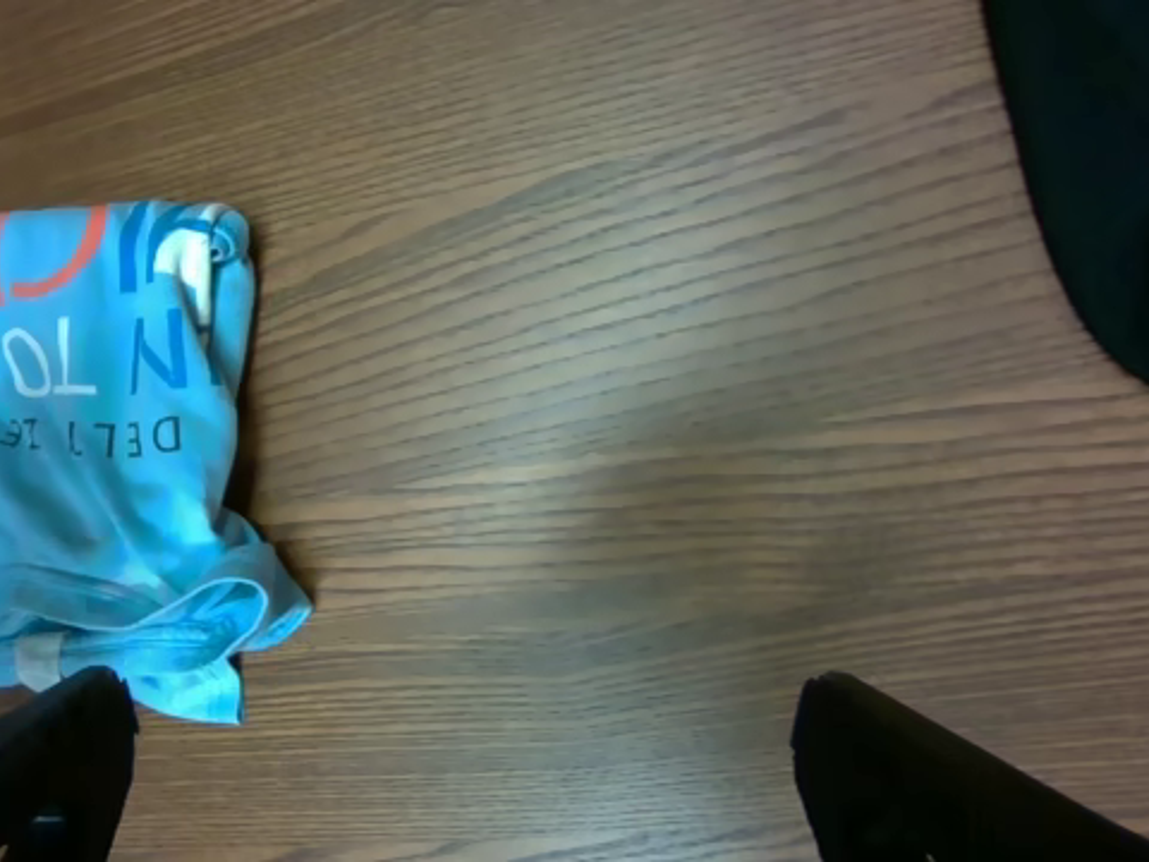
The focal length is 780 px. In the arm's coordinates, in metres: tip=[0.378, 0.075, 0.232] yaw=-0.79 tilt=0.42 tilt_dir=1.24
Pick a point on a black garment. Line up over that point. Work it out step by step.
Black garment: at (1140, 195)
Going straight down, the gripper lands at: (577, 483)
Offset right in the picture ≈ 0.197 m
Offset up in the picture ≈ 0.111 m
Picture right, in the arm's axes = (cos(yaw), sin(yaw)) = (cos(-0.79), sin(-0.79)) = (0.704, -0.710)
Picture up, in the arm's axes = (-sin(yaw), cos(yaw)) = (0.710, 0.704)
Move = offset right · picture right + offset up · picture up = 0.197 · (0.704, -0.710) + 0.111 · (0.710, 0.704) = (0.217, -0.062) m
Target = tip + move = (0.378, 0.075) + (0.217, -0.062) = (0.595, 0.013) m
Length of the move = √(0.217² + (-0.062)²) = 0.226 m
Lined up already (within 0.02 m)? 0.226 ≥ 0.02, so no
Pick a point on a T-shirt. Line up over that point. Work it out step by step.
T-shirt: at (39, 480)
Going straight down, the gripper lands at: (577, 483)
Offset right in the picture ≈ -0.230 m
Offset up in the picture ≈ -0.002 m
Picture right, in the arm's axes = (cos(yaw), sin(yaw)) = (cos(-0.79), sin(-0.79)) = (0.704, -0.710)
Picture up, in the arm's axes = (-sin(yaw), cos(yaw)) = (0.710, 0.704)
Move = offset right · picture right + offset up · picture up = -0.230 · (0.704, -0.710) + (-0.002) · (0.710, 0.704) = (-0.163, 0.162) m
Target = tip + move = (0.378, 0.075) + (-0.163, 0.162) = (0.215, 0.237) m
Length of the move = √((-0.163)² + 0.162²) = 0.230 m
Lined up already (within 0.02 m)? 0.230 ≥ 0.02, so no
